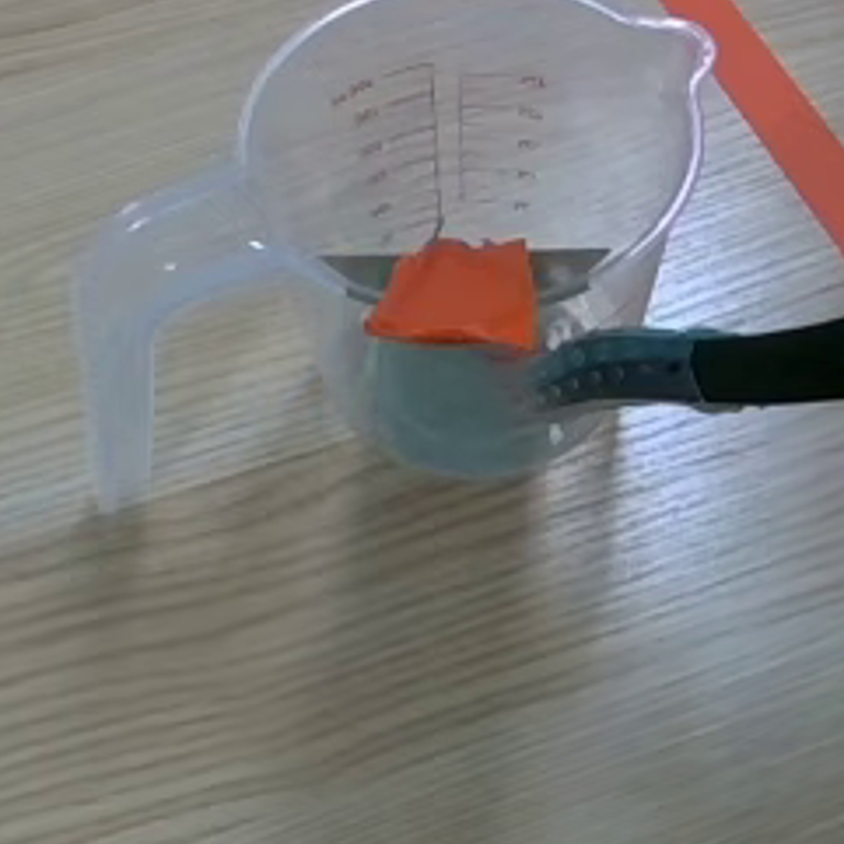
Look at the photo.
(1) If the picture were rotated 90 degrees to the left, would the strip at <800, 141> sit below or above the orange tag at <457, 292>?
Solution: above
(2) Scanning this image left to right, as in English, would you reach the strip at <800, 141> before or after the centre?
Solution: after
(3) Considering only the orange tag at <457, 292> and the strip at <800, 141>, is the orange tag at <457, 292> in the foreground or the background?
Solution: the foreground
